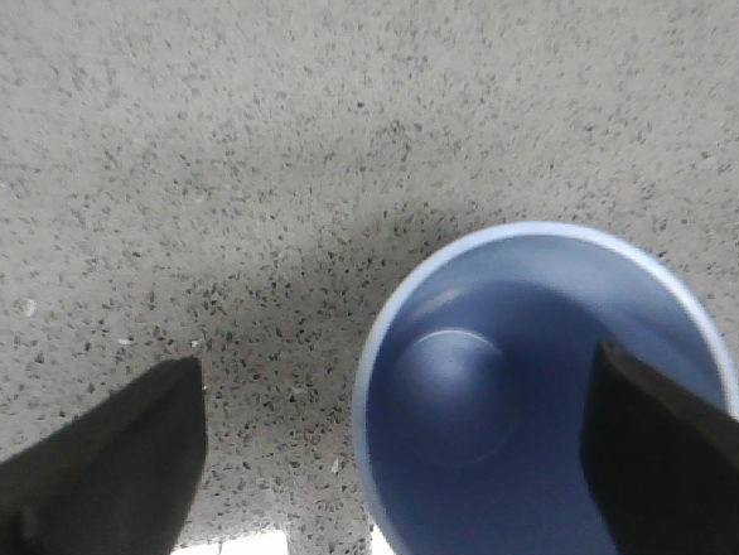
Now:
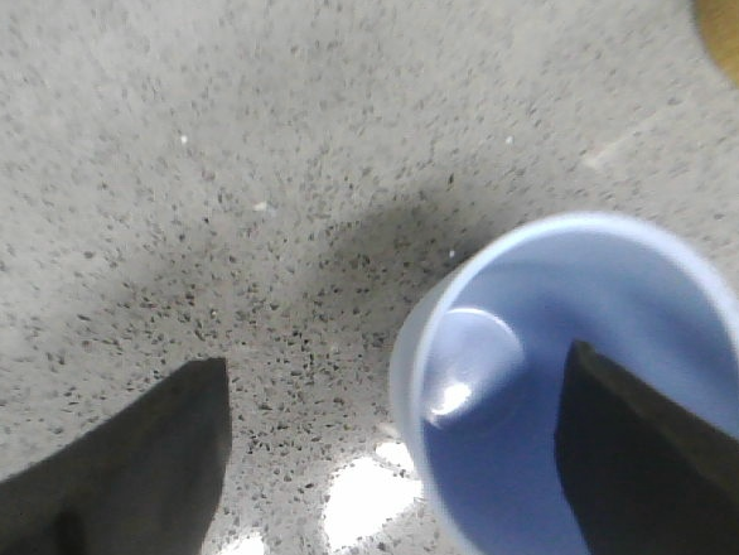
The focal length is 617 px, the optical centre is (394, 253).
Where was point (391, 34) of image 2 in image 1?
out of view
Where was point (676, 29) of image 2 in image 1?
out of view
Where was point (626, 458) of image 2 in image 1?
on the gripper
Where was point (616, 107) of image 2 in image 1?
out of view
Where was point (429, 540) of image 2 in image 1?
out of view
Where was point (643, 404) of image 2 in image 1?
on the gripper
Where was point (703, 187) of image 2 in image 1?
out of view
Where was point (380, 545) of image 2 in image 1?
out of view
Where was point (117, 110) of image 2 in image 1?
out of view
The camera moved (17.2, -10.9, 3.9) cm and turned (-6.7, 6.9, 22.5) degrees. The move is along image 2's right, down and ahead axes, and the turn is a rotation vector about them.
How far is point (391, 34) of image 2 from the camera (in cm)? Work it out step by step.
Same point in image 1: out of view, so can't triangulate
Estimated depth ≈ 24.7 cm
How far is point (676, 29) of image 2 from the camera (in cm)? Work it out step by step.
Same point in image 1: out of view, so can't triangulate
Estimated depth ≈ 26.3 cm
